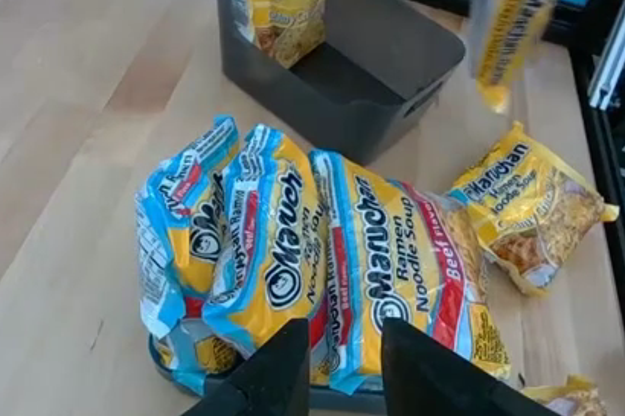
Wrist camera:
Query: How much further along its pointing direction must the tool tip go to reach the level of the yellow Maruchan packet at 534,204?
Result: Along where the gripper points, the separation between its tips and the yellow Maruchan packet at 534,204 is 0.303 meters.
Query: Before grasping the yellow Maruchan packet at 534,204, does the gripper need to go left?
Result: No.
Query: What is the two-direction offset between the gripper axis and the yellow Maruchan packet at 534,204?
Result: The sideways and vertical offset from the gripper's axis to the yellow Maruchan packet at 534,204 is 0.187 meters to the right and 0.049 meters down.
